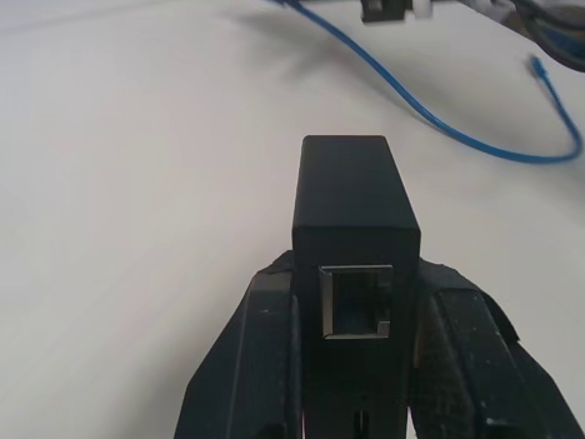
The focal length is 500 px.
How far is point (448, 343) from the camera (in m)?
0.067
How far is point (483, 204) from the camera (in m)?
0.301
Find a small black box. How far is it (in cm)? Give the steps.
Pixel: (355, 228)
Edge pixels: (299, 307), (410, 307)
Apparent span = 410 − 299 = 111 px
Physical span ≈ 1.7 cm
Distance from the camera = focal length × physical span / apparent span = 500 × 1.7 / 111 = 7.7 cm
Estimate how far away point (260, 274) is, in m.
0.084
